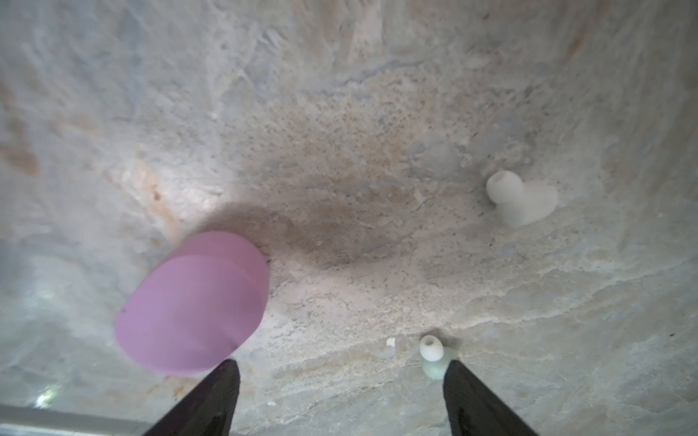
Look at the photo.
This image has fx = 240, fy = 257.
Which way should the gripper move sideways to bump into the mint earbud at column 434, row 362, left or right, from the camera's view? right
After a quarter turn clockwise of the image, which of the white earbud at column 522, row 200 or the mint earbud at column 434, row 362 lies closer to the left edge? the mint earbud
From the viewpoint of someone looking out from the camera, is the white earbud at column 522, row 200 on their right or left? right
Looking from the bottom of the picture upward, is the mint earbud at column 434, row 362 seen later than the white earbud at column 522, row 200? no
